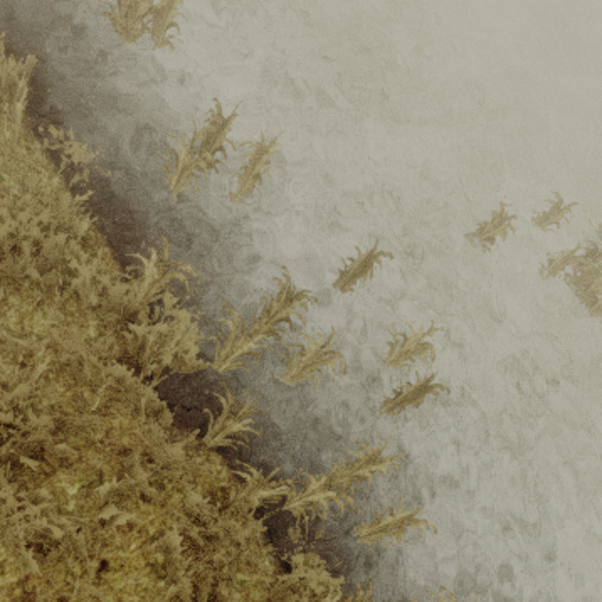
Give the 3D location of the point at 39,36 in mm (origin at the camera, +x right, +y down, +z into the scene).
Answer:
(-2265, -2251, 5277)

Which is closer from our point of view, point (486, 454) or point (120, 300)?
point (120, 300)

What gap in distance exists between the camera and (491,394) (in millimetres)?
6005

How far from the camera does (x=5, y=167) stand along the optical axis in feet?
14.1

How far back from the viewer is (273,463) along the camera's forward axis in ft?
13.5

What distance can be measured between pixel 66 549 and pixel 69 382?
111 cm

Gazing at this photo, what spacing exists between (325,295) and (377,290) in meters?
0.75

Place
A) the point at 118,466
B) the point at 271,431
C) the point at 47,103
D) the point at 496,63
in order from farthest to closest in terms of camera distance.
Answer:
the point at 496,63
the point at 47,103
the point at 271,431
the point at 118,466

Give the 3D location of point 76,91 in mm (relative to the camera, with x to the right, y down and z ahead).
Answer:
(-1933, -1762, 5151)

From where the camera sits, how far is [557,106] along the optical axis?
36.7 ft

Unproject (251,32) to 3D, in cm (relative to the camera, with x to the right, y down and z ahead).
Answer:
(-57, -318, 718)

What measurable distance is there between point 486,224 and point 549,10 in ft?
31.3

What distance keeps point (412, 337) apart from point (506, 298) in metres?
2.78

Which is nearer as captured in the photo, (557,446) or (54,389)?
(54,389)

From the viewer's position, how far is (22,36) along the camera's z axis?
5172 mm

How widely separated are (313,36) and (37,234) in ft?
18.3

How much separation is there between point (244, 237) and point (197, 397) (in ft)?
5.86

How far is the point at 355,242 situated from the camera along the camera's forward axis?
242 inches

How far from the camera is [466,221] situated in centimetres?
761

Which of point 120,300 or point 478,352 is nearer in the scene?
point 120,300

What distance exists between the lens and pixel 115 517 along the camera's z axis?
3243 millimetres

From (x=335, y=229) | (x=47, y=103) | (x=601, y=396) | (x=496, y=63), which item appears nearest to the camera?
(x=47, y=103)

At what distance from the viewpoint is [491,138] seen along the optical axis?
9.20 m
